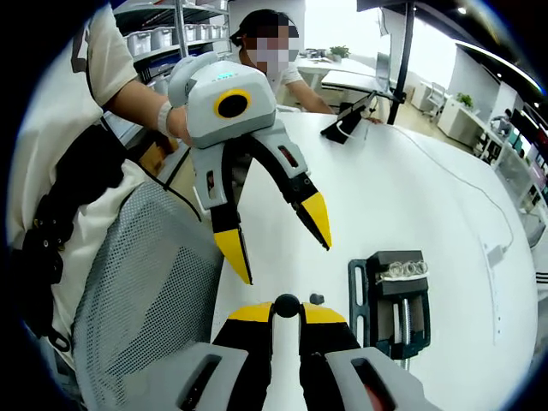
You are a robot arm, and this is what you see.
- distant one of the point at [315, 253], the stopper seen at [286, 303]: the point at [315, 253]
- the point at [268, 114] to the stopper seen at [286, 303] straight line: 146mm
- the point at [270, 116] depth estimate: 136mm
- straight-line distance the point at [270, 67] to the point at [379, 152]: 592mm
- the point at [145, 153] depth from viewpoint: 1081mm
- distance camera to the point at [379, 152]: 408mm
